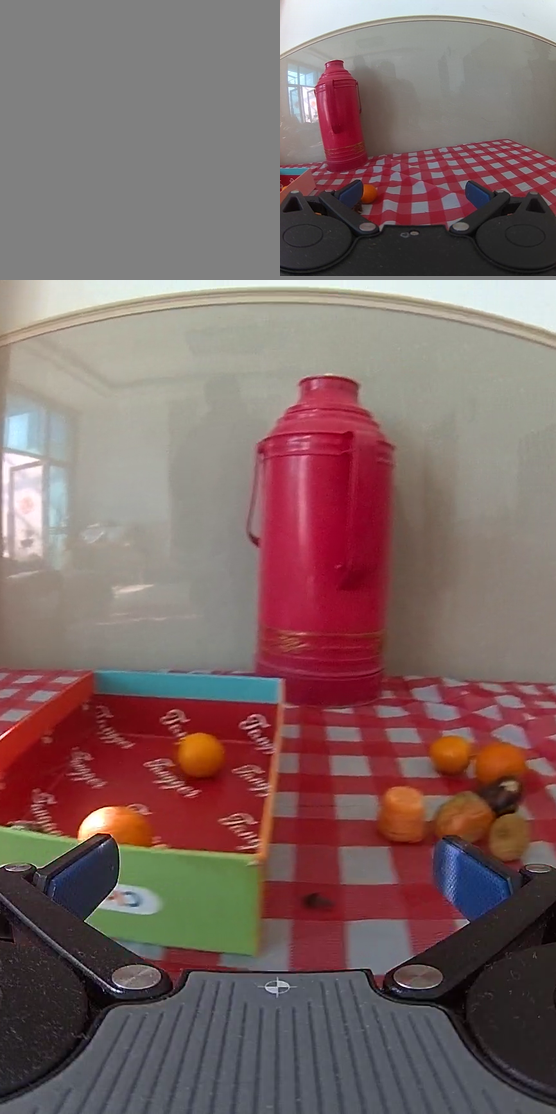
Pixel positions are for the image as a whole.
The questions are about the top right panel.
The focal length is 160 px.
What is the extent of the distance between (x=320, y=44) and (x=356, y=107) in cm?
38.8

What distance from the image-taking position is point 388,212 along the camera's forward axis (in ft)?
0.807

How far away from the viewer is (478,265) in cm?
3.4

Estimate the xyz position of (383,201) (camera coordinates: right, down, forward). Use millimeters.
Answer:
(-64, 120, 279)

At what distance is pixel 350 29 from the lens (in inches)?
19.76

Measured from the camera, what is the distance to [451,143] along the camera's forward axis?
62.8 cm

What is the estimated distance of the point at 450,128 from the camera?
617mm

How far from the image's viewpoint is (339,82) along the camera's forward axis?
406 millimetres

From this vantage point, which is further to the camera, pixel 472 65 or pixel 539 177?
pixel 472 65

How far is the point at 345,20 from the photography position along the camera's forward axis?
1.635 ft

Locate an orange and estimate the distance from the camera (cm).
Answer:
[369, 193], 28.3 cm

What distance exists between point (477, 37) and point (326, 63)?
1.981 ft

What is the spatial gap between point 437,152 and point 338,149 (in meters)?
0.331

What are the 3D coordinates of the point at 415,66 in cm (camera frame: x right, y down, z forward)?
(-1.1, -27.4, 56.3)

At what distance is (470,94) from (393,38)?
383mm

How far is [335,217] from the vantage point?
63 mm

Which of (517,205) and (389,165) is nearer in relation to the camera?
(517,205)

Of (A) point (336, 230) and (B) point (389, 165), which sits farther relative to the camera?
(B) point (389, 165)
